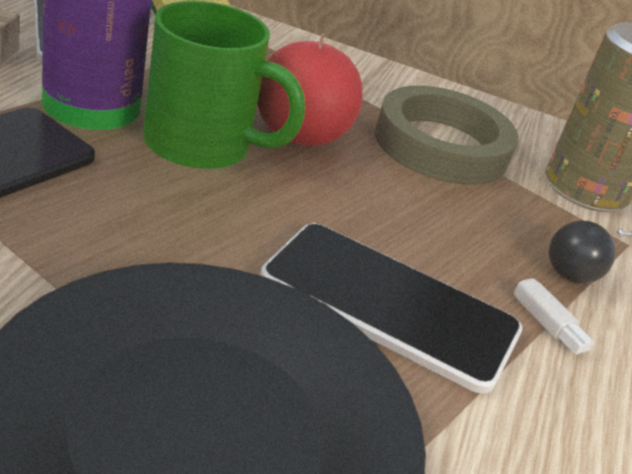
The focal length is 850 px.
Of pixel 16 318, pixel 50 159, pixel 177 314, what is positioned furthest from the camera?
pixel 50 159

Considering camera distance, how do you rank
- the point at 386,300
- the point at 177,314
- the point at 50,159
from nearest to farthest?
the point at 177,314 < the point at 386,300 < the point at 50,159

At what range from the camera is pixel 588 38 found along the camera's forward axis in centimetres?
97.1

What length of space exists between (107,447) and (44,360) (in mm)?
53

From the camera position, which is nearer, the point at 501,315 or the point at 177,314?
the point at 177,314

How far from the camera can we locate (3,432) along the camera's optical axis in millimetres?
345

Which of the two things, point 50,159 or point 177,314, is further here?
point 50,159

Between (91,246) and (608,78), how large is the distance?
1.172 feet

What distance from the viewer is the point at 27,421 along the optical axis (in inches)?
13.98

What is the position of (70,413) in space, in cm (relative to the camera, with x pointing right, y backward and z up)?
(-10.8, -37.1, -7.8)

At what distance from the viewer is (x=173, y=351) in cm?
41.5

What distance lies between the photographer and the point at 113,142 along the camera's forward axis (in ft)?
1.845

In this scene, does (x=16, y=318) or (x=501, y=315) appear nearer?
(x=16, y=318)

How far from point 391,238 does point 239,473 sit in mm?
218

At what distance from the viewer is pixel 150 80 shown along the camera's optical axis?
0.546m

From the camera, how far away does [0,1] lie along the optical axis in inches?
27.65

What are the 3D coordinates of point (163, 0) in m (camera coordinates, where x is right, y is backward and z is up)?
(-0.128, -0.710, 0.199)

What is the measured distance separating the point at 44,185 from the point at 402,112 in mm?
285

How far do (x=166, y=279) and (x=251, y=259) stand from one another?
67 millimetres

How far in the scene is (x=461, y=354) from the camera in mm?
453

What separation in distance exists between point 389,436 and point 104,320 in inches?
5.83

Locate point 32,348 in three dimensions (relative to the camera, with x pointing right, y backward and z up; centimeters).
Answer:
(-13.0, -38.5, -5.1)

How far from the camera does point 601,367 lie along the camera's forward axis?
0.484m
